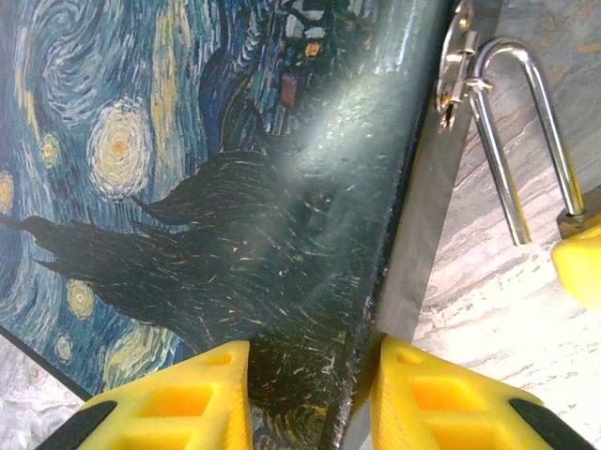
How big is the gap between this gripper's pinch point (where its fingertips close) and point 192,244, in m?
0.04

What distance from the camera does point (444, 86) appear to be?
7.1 cm

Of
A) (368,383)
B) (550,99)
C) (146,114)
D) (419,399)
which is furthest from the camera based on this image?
(550,99)

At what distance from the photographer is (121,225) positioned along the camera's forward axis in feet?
0.38

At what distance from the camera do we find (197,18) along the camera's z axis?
95 mm

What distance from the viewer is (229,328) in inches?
3.74

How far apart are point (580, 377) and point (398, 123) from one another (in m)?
0.12

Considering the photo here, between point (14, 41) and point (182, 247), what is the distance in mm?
117

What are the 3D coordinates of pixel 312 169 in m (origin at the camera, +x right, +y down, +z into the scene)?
(0.002, -0.012, 0.081)

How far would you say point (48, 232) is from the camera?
0.14 m

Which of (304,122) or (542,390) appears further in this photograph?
(542,390)

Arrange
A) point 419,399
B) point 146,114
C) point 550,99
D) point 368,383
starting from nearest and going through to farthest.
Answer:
point 419,399 < point 368,383 < point 146,114 < point 550,99

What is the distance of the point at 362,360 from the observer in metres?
0.08

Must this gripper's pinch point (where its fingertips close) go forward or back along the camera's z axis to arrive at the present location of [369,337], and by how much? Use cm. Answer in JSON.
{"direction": "back", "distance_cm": 1.7}

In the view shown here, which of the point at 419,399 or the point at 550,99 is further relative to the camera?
the point at 550,99

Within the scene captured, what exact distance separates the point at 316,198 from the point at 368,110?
0.070 ft

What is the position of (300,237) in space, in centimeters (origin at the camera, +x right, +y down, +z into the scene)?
(-0.1, 0.3, 8.4)

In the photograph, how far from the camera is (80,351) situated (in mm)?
127

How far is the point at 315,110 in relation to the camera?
0.08 meters

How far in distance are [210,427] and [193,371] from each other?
1.6cm

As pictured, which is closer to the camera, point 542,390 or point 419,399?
point 419,399

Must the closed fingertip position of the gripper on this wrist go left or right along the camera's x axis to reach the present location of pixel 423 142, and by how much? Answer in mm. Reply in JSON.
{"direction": "right", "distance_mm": 22}

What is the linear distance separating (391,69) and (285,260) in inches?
1.82

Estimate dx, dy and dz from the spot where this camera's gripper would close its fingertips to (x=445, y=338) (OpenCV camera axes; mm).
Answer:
(56, 11, 57)

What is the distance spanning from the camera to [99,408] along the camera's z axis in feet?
0.20

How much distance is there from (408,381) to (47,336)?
0.442 feet

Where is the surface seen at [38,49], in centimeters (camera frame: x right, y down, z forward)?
(-9.9, -6.5, 13.4)
